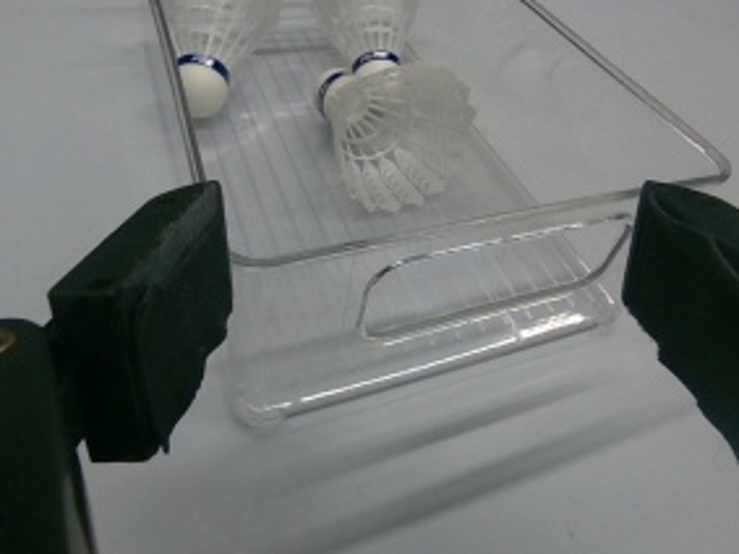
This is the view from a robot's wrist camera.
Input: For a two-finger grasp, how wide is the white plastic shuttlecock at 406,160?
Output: 6.1 centimeters.
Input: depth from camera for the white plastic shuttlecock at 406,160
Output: 26.3 centimeters.
